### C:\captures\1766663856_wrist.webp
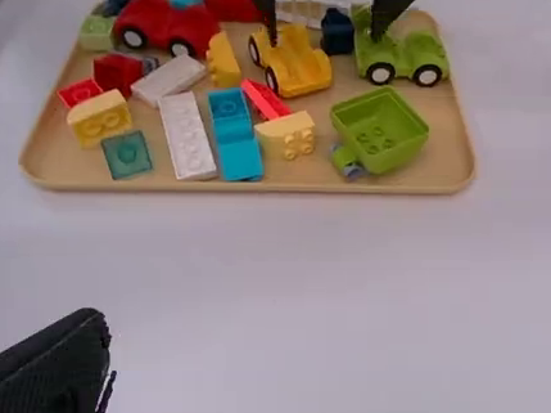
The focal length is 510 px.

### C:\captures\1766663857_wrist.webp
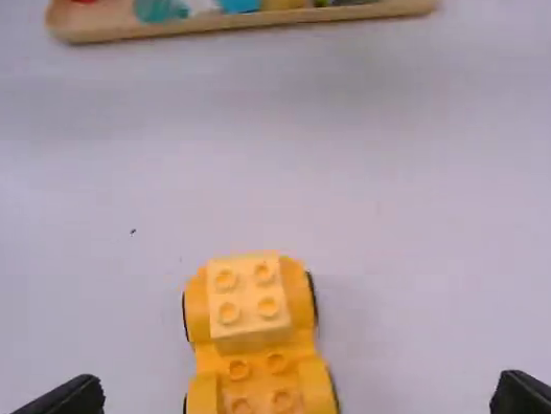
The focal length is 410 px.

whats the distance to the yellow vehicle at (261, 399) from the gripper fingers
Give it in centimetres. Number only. 7.5
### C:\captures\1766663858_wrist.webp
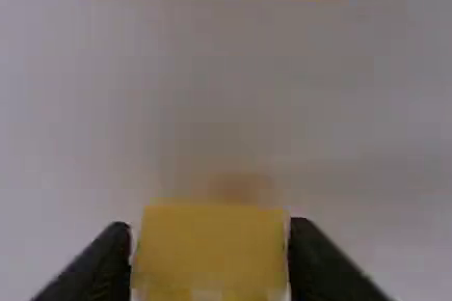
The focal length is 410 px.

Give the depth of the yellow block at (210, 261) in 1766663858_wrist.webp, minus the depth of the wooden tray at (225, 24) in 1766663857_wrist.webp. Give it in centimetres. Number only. -28.9
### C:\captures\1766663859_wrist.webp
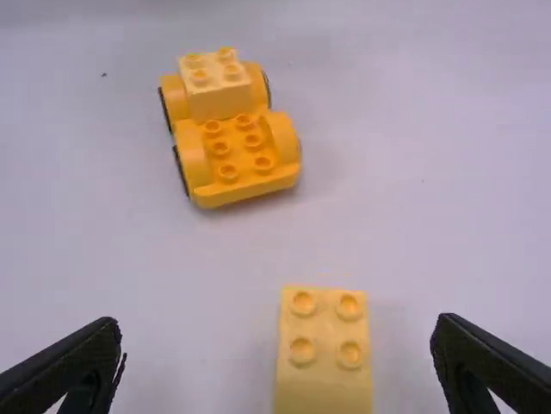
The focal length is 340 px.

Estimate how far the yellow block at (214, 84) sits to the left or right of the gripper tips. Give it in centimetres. 3.2 to the left
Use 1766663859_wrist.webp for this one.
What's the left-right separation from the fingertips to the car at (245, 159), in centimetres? 1.6 to the left
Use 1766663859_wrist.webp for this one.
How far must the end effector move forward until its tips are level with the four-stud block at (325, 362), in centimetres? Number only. 0.7
